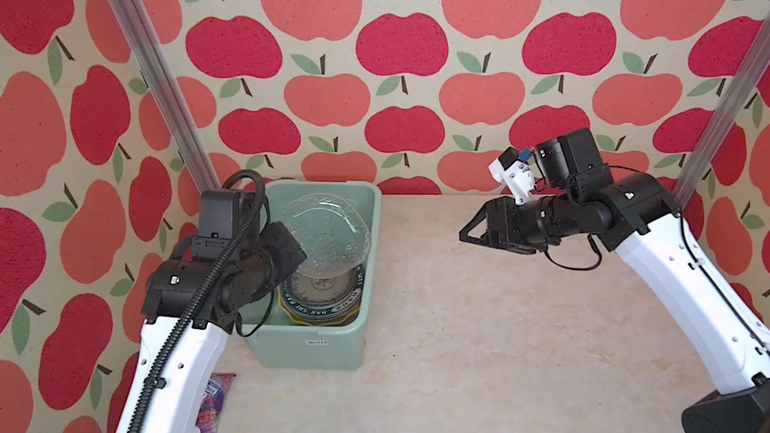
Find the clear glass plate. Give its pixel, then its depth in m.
(416, 271), 1.095 m
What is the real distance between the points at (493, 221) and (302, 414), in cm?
52.7
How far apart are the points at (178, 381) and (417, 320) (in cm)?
62.9
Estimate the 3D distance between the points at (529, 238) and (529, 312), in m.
0.426
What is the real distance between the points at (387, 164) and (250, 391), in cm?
60.5
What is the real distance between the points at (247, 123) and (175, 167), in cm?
19.1
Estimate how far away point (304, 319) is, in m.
0.978
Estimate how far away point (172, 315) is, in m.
0.444
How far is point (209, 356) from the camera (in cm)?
45.2
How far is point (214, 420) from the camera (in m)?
0.864
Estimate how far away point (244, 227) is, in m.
0.487
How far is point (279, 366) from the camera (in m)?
0.948
